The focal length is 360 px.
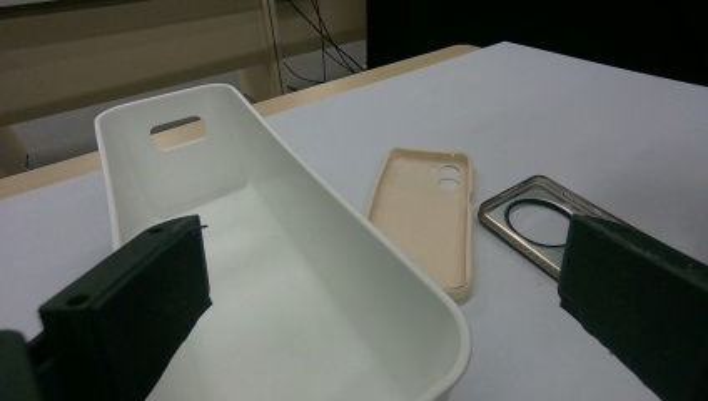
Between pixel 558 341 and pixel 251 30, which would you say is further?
pixel 251 30

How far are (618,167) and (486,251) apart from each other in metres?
0.189

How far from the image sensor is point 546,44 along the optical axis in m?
1.127

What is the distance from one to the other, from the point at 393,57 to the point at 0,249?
153.6cm

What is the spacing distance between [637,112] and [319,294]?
437 millimetres

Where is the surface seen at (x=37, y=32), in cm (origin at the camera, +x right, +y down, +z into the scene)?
(-106.4, -56.8, 121.2)

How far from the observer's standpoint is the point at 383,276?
0.162 meters

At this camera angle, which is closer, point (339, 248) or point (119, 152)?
point (339, 248)

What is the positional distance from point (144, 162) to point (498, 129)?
0.359 m

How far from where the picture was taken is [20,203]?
33.9 centimetres

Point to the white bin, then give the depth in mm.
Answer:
(132,167), 268 mm

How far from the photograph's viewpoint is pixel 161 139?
46.6 cm

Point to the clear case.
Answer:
(526, 221)

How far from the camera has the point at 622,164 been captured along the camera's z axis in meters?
0.353

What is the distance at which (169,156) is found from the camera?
11.07 inches

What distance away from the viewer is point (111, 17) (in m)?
1.289

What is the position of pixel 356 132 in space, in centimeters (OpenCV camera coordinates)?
(0.3, -8.0, 42.3)

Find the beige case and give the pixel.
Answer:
(426, 218)

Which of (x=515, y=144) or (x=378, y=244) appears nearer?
(x=378, y=244)

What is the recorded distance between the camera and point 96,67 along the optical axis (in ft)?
4.415
